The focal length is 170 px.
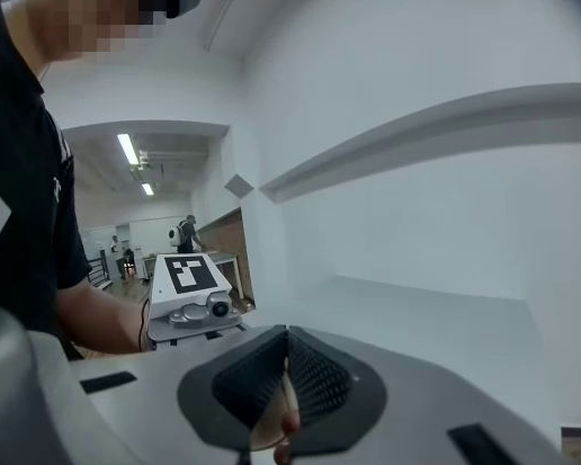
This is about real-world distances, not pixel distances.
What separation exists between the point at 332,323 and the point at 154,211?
20.794 ft

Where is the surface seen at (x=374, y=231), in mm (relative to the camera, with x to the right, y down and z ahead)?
(456, -10, 878)

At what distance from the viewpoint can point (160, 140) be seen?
2754 mm

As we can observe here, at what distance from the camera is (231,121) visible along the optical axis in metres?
1.50

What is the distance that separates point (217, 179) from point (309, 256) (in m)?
2.31

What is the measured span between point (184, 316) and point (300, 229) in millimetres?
1254

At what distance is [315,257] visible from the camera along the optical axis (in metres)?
1.27

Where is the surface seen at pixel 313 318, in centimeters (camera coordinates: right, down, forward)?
(9.6, 34.6, 64.1)

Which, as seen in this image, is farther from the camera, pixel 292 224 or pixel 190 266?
pixel 292 224

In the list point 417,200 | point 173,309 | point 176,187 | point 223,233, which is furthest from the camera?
point 176,187

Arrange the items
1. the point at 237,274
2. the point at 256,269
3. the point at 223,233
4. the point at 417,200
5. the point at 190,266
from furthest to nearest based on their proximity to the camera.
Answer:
the point at 223,233 > the point at 237,274 > the point at 256,269 > the point at 417,200 > the point at 190,266

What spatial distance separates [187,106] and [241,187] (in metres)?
0.95

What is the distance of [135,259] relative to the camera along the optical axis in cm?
424.8

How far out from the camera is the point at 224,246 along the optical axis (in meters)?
3.35

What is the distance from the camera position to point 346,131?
30.04 inches

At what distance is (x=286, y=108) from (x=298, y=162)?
44.7cm

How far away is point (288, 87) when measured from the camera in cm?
103.0

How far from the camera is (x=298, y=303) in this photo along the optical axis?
0.80m

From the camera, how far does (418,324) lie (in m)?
0.45

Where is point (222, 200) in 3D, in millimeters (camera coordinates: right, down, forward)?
(-1123, -532, 2691)

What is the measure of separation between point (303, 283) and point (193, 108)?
1.90 m

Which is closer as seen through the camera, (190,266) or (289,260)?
(190,266)

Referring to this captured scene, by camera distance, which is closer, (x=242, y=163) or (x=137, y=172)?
(x=242, y=163)
